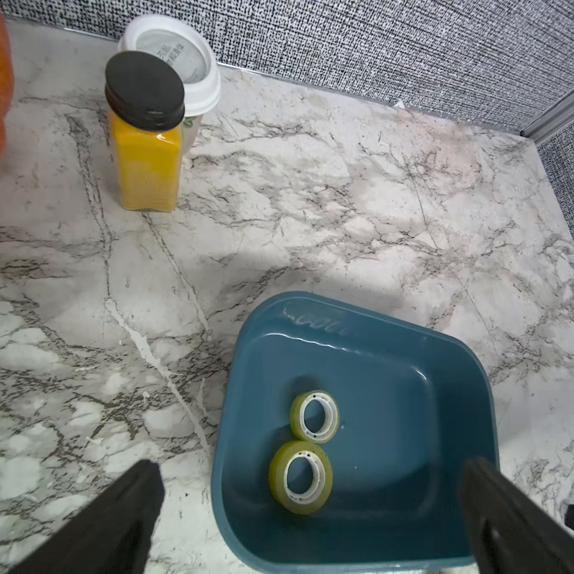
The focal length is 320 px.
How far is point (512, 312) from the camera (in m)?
0.450
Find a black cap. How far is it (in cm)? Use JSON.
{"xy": [145, 90], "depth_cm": 18.2}
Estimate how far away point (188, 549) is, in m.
0.218
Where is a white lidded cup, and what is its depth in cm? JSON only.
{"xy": [184, 54], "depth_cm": 24.0}
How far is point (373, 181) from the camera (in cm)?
40.0
